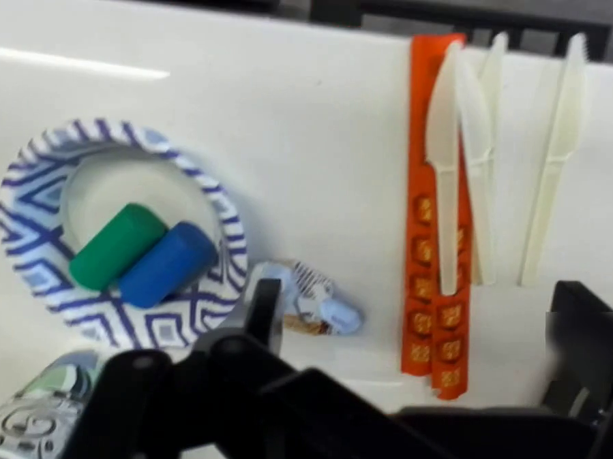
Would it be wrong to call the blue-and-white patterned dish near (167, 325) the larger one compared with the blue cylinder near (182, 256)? No
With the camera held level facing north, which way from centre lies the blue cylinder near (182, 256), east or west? West
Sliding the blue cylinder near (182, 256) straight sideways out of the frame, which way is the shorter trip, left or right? Left
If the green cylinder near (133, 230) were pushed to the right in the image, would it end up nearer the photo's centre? Yes
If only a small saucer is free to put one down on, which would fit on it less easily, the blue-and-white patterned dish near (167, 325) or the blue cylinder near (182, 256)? The blue-and-white patterned dish
